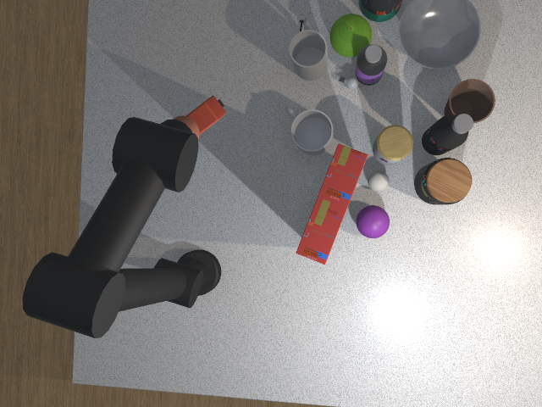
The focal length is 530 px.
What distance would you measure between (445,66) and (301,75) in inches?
11.15

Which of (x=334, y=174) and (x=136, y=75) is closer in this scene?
(x=334, y=174)

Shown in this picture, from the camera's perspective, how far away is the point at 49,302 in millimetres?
536

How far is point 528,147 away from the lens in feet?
3.475

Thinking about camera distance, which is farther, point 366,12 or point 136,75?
point 136,75

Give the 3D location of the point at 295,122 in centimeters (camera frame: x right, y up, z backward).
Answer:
(4.8, 16.0, -104.3)

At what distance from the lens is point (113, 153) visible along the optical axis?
1.986 feet

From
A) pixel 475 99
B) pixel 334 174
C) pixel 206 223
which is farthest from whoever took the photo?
pixel 206 223

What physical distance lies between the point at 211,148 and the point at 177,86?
0.508 feet

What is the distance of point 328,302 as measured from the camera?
110.6 cm

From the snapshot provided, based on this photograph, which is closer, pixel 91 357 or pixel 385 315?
pixel 385 315

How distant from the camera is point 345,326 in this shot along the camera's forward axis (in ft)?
3.614

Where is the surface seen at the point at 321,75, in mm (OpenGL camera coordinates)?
(105, 266, -1103)

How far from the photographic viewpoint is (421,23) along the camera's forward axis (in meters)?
1.081

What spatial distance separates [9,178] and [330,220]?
4.767ft

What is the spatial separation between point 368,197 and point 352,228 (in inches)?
2.82

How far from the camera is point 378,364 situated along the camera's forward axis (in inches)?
43.02

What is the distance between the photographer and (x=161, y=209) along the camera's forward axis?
45.33 inches

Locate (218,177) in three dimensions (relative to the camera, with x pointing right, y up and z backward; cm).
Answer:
(-11.2, 5.6, -113.6)

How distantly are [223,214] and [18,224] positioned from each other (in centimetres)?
106.7

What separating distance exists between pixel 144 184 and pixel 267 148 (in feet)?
1.821

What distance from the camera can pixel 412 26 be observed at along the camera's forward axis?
107.6cm

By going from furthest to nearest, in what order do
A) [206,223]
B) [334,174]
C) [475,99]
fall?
[206,223]
[475,99]
[334,174]
